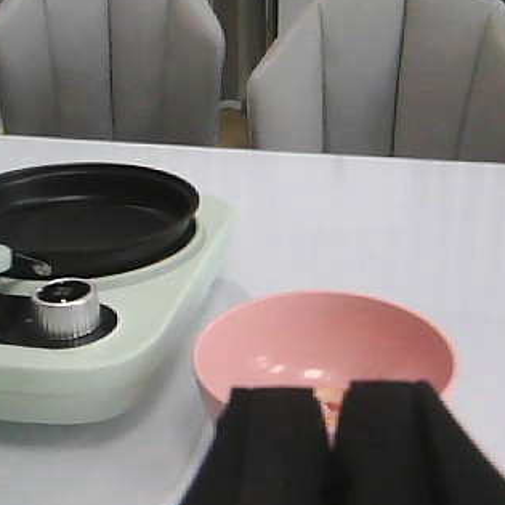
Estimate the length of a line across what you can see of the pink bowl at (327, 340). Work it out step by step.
Real span ≈ 12.9 cm
Edges: (193, 352), (456, 371)
Span in the image = √((456 - 193)² + (371 - 352)²) = 264 px
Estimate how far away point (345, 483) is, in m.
0.088
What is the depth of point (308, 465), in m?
0.090
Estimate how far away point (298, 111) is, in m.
1.308
